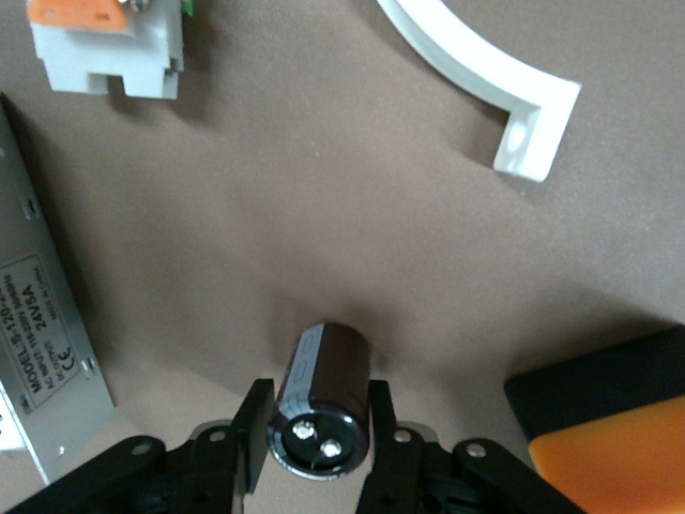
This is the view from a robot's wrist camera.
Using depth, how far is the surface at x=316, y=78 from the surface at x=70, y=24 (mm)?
about 64 millimeters
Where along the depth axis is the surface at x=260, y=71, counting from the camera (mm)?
about 127 millimeters
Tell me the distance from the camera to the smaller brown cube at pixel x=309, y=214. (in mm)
I can't find the smaller brown cube in this picture.
